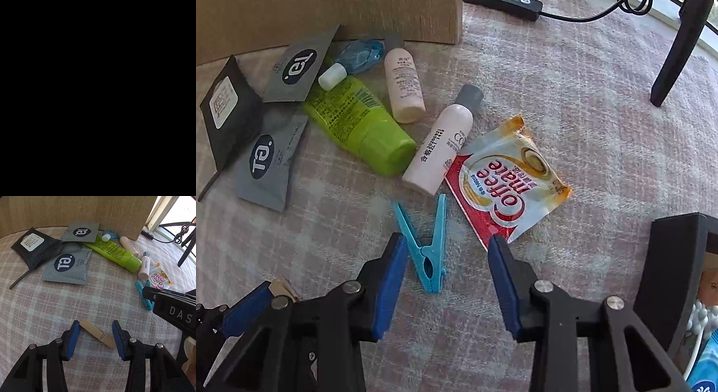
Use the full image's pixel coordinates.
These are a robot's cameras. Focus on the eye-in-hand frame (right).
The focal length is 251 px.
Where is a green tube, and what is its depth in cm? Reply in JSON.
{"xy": [361, 123], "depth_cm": 13.4}
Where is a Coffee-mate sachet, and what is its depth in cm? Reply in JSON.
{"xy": [507, 180], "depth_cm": 13.6}
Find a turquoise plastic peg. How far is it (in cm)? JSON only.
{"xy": [426, 257], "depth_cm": 12.5}
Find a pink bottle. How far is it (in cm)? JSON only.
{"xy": [442, 152], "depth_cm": 13.0}
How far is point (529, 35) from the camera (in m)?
0.164
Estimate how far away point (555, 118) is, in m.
0.147
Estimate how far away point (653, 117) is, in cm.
14.0
